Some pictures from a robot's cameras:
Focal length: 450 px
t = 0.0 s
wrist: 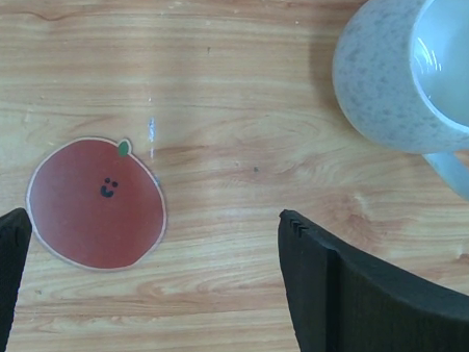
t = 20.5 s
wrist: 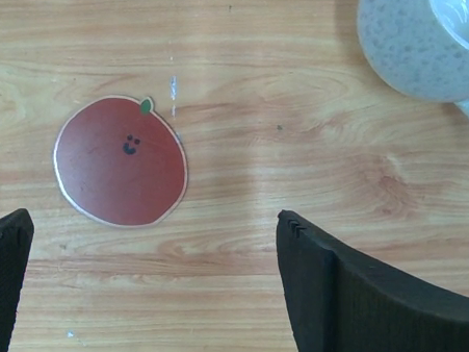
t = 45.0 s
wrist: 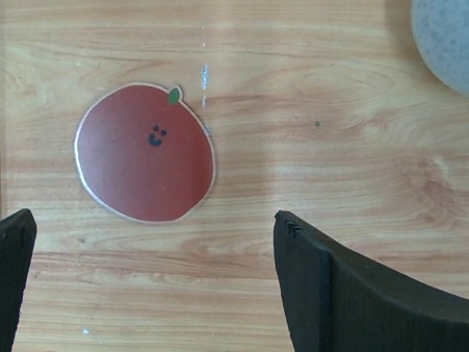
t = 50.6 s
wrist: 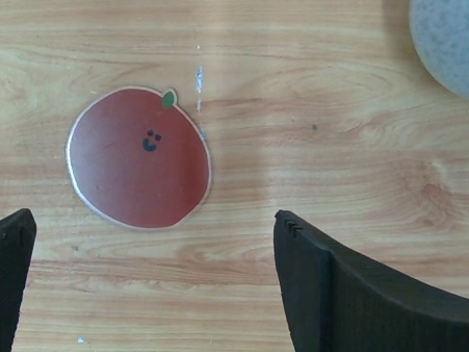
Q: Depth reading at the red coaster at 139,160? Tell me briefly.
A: 26.1 centimeters from the camera.
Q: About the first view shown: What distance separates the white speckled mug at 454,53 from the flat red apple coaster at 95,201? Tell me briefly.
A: Approximately 23.8 centimeters.
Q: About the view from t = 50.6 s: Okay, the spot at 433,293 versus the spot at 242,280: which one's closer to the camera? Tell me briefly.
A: Closer: the spot at 433,293
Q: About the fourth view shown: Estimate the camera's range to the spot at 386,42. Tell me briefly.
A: 26.4 centimeters from the camera.
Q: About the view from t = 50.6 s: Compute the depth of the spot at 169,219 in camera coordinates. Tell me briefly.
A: The camera is 26.6 centimeters from the spot at 169,219.
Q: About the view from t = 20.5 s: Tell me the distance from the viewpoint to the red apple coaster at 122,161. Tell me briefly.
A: The red apple coaster at 122,161 sits about 28.2 centimeters away.
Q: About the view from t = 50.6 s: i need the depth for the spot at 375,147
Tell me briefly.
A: 26.9 centimeters or so.
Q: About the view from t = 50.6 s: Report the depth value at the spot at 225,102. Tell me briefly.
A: About 26.1 centimeters from the camera.
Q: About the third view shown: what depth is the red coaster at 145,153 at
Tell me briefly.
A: About 26.7 centimeters from the camera.
